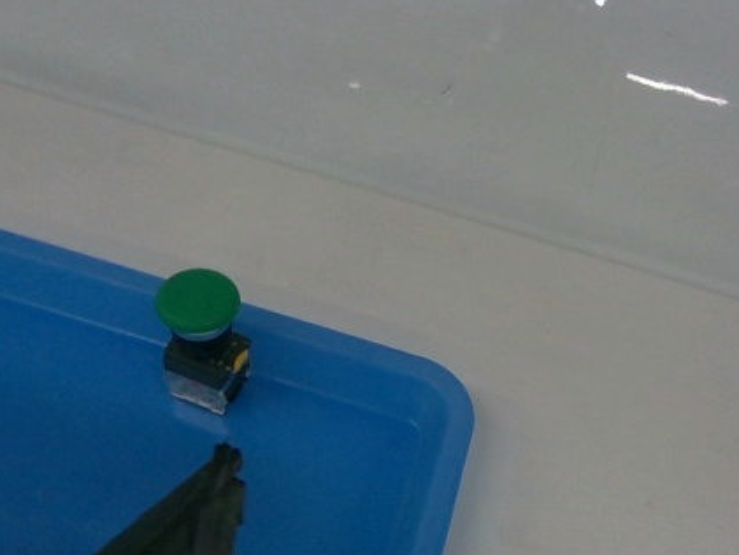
Right now, the green button at pixel (199, 306) is 248 mm from the gripper tips.
